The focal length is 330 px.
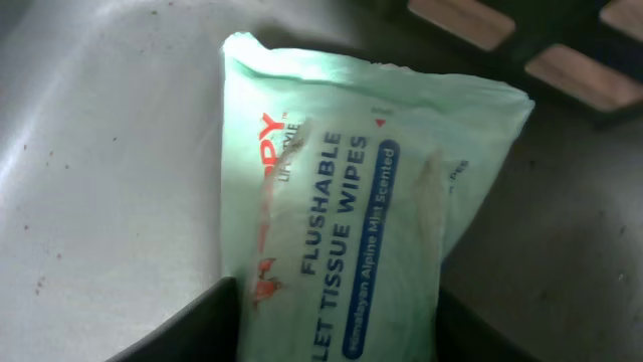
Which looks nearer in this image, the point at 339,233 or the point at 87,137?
the point at 339,233

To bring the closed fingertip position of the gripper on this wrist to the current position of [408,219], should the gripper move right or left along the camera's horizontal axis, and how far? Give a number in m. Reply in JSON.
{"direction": "right", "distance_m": 0.020}

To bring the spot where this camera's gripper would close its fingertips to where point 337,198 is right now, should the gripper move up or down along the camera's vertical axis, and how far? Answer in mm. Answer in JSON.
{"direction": "up", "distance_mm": 30}

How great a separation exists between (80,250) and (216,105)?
0.215 ft

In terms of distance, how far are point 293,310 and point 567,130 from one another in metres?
0.096

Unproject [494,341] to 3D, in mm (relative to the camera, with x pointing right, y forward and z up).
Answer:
(32, 60, -30)

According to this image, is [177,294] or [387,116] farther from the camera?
[177,294]

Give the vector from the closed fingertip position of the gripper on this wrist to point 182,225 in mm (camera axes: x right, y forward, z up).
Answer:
(-45, 10, 19)

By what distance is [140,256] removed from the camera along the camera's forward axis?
0.106 metres

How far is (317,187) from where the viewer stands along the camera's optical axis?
7.4 centimetres

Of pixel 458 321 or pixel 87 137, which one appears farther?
pixel 87 137

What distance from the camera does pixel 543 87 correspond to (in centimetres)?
9.3

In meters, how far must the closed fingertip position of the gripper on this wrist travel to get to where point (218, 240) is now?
0.037

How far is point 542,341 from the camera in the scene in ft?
0.322

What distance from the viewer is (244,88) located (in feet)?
0.266

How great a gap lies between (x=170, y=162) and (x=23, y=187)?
49 millimetres

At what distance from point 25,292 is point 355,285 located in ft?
0.364

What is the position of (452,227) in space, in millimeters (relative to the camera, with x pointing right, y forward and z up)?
(34, 85, -12)

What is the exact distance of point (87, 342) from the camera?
0.346 ft

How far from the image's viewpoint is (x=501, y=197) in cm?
10.0

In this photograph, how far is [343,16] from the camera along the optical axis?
0.336ft

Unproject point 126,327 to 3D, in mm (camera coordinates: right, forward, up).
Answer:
(-65, 105, -48)

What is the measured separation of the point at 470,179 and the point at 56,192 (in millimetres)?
127

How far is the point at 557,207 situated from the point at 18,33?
0.170 meters

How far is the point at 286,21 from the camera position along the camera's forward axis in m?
0.105
